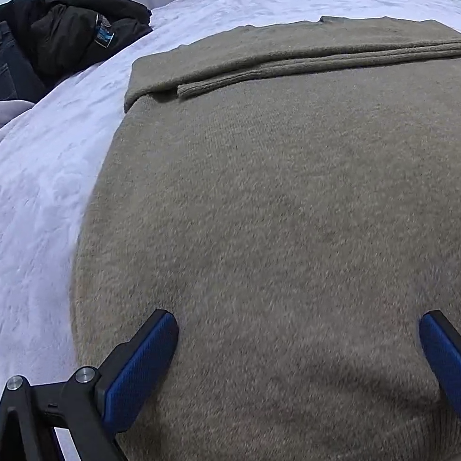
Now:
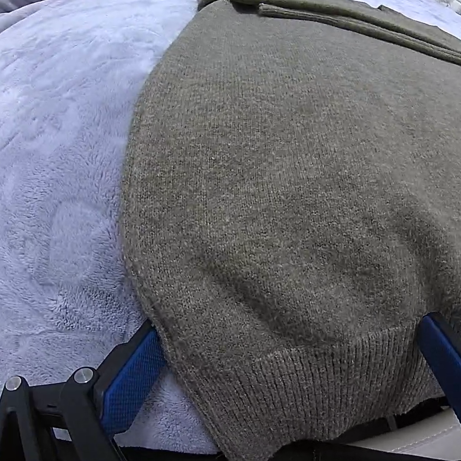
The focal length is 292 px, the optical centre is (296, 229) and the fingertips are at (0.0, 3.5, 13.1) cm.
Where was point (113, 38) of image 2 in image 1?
[47, 195]
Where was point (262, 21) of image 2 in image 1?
[182, 107]
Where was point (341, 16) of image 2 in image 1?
[264, 63]
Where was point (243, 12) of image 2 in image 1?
[165, 102]
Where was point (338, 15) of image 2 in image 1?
[260, 64]
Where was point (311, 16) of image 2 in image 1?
[232, 78]
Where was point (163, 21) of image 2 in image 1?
[89, 151]
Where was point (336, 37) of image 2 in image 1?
[262, 94]
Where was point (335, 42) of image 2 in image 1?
[260, 102]
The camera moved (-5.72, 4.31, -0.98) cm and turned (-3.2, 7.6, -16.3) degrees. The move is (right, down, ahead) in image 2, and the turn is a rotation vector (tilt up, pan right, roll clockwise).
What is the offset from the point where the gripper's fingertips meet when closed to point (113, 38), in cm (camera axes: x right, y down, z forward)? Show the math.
Same point in image 1: (47, 195)
Lens distortion: too large to triangulate
Depth by eye ≈ 13.9 cm
Right of the camera ≈ -12.7 cm
Down from the camera ≈ -13.3 cm
Offset = (right, down, depth) - fingertips = (-12.7, -13.3, 13.9) - (0.0, 3.5, 13.1) = (-12.7, -16.8, 0.8) cm
Between the fingers? no
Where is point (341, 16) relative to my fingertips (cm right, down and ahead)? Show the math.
Same point in image 1: (264, 63)
Lens distortion: too large to triangulate
Depth by eye ≈ 22.8 cm
Right of the camera ≈ 4.4 cm
Down from the camera ≈ -21.0 cm
Offset = (right, down, depth) - fingertips = (4.4, -21.0, 22.8) - (0.0, 3.5, 13.1) = (4.4, -24.5, 9.7) cm
Between the fingers? no
